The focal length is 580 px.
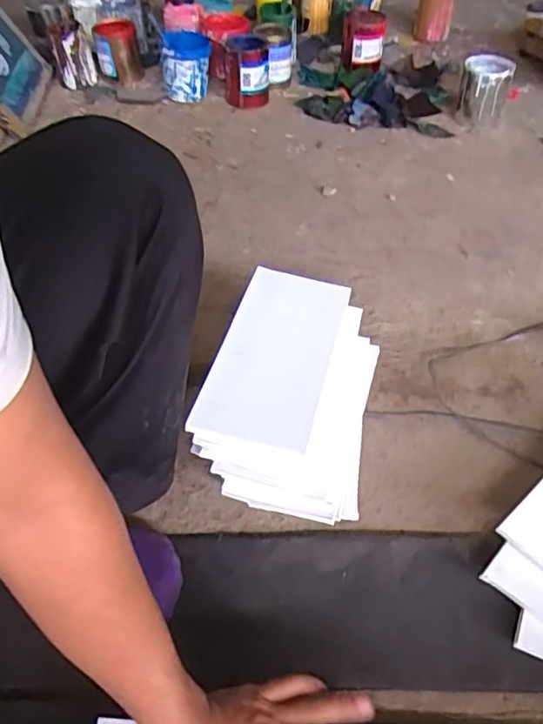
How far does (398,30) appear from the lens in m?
1.688

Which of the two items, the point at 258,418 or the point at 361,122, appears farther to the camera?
the point at 361,122

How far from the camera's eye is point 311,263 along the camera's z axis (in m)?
1.063

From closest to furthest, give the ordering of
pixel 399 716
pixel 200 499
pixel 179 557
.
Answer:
pixel 399 716 → pixel 179 557 → pixel 200 499

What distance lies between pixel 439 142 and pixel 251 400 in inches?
35.42

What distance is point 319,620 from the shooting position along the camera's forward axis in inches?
25.29

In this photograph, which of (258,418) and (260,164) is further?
(260,164)

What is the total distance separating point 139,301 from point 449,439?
1.714 feet

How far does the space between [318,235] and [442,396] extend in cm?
41.2

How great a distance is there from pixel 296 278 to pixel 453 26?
4.000ft

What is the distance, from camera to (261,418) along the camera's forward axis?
0.678 m

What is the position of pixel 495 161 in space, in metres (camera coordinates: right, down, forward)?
(0.475, -0.425, 1.227)

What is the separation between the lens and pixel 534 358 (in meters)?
0.896

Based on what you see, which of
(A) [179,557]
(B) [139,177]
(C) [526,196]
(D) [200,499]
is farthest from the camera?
(C) [526,196]

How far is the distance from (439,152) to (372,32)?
1.313 ft

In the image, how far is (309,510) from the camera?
26.93 inches

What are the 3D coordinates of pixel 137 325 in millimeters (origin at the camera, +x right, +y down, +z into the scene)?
(-105, -28, 452)

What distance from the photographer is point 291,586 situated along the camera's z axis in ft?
2.179

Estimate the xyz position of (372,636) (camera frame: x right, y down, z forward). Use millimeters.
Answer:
(110, 297, 628)

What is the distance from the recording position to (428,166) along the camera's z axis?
1233mm

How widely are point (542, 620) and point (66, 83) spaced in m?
1.478

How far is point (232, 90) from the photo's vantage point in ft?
4.529

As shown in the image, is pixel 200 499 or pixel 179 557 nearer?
pixel 179 557
